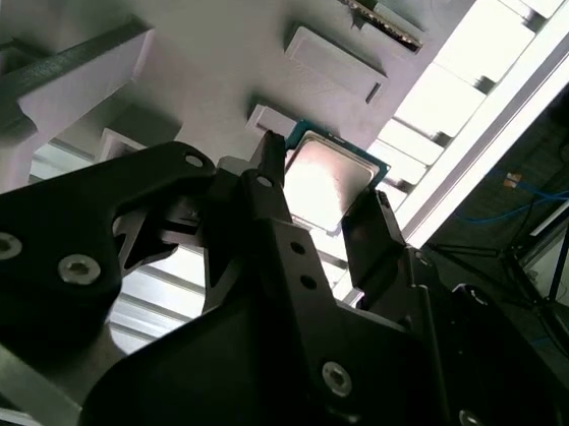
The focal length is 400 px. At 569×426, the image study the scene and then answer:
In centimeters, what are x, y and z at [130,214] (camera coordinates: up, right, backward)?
(0.0, -3.5, -9.2)

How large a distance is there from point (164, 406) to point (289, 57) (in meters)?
0.203

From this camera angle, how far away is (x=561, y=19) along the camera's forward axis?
21.5cm

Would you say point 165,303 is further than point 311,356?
Yes

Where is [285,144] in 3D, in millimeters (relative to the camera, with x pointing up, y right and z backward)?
(24, 0, -141)

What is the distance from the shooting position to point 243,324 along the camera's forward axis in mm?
74

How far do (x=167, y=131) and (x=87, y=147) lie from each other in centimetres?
6.1

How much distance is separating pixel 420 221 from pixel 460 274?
4.108ft

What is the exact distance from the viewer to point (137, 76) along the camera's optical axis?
0.232m

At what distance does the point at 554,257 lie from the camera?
1189 millimetres

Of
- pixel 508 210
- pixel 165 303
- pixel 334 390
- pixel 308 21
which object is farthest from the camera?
pixel 508 210

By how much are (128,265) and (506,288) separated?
1.330 metres

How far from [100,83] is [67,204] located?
4.96 inches

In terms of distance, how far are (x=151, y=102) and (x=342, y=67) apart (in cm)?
11.4

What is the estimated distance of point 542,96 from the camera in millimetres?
237

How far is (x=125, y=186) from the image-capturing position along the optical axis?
0.292ft

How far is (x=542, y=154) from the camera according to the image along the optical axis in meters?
1.168

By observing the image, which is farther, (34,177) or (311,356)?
(34,177)

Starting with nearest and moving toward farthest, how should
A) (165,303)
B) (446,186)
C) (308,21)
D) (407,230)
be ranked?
(308,21)
(446,186)
(407,230)
(165,303)

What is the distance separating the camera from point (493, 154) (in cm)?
25.9

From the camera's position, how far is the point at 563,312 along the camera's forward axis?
4.598 feet

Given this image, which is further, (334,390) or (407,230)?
(407,230)

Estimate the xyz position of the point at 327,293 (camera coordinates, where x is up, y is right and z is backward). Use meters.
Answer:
(-0.016, 0.009, -0.080)
